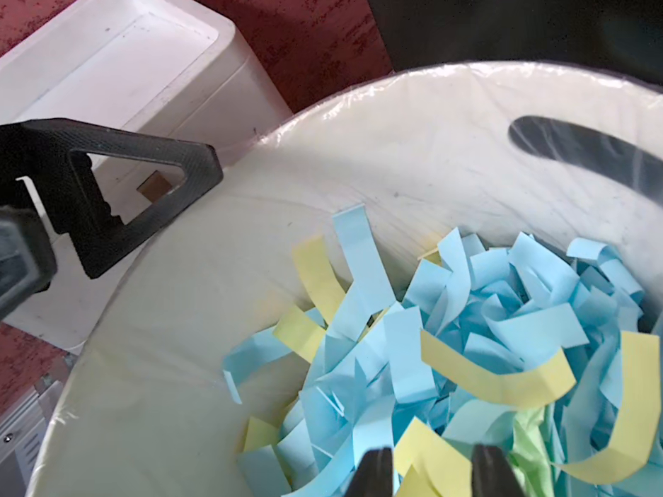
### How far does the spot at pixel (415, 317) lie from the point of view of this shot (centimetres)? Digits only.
23.4

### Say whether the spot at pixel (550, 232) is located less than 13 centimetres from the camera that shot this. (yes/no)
no

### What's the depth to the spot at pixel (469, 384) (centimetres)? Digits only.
19.1

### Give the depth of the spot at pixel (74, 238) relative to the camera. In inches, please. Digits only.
9.2

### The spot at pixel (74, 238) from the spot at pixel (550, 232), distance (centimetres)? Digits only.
23.6

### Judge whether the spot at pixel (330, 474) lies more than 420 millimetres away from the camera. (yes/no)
no

